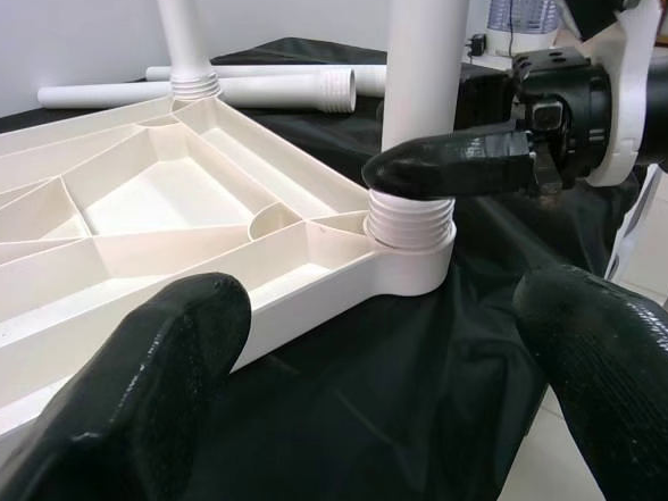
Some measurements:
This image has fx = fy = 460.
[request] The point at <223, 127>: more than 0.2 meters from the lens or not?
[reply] Yes
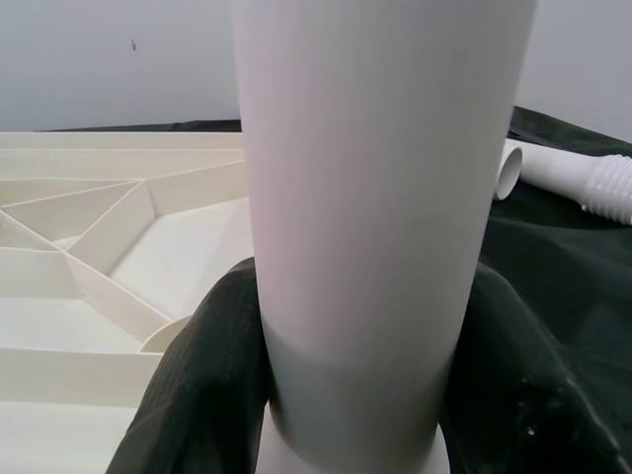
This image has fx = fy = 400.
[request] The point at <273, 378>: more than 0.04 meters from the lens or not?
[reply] Yes
